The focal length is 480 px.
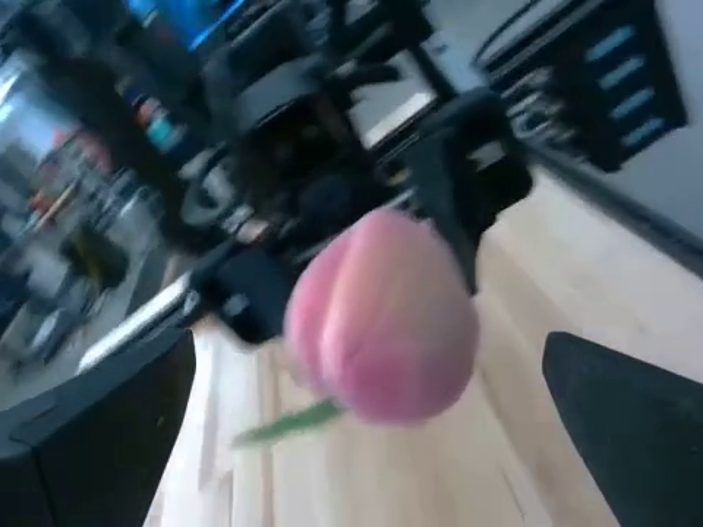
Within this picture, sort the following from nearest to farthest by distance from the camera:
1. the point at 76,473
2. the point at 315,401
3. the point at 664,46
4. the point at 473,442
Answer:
the point at 76,473 < the point at 473,442 < the point at 315,401 < the point at 664,46

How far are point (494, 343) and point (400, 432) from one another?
0.09m

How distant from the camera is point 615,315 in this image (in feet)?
1.00

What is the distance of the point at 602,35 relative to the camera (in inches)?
22.59

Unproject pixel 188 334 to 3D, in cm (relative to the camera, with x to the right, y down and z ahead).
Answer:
(-3.6, 1.6, 10.2)

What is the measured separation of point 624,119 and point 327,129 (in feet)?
1.89

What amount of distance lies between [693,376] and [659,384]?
219 mm

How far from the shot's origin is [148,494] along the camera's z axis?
0.08 metres

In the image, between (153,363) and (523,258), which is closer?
(153,363)

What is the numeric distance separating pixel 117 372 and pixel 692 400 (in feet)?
0.30

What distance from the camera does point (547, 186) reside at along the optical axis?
0.43m

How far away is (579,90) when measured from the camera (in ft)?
2.01

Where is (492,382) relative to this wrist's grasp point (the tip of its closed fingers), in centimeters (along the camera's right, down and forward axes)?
(9.1, 6.1, 21.6)

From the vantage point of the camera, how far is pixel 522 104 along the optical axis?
0.63 meters

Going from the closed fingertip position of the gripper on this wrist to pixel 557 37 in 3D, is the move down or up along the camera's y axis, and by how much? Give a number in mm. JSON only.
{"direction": "up", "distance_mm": 289}

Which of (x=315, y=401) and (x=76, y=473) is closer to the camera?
(x=76, y=473)

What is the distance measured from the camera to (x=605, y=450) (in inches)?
3.51

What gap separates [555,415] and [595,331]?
61 mm

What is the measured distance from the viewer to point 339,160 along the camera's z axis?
0.23 meters

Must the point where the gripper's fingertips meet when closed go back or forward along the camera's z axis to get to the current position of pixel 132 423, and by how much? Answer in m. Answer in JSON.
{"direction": "back", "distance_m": 0.033}

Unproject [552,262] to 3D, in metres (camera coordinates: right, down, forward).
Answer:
(0.152, 0.000, 0.365)

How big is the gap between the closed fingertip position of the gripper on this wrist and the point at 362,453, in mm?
271

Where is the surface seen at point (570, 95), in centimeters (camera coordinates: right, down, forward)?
(27.9, -21.4, 61.8)

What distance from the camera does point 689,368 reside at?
258mm

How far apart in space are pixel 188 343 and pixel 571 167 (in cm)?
41.1

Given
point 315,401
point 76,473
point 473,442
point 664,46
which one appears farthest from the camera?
point 664,46

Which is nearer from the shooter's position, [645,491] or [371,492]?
[645,491]
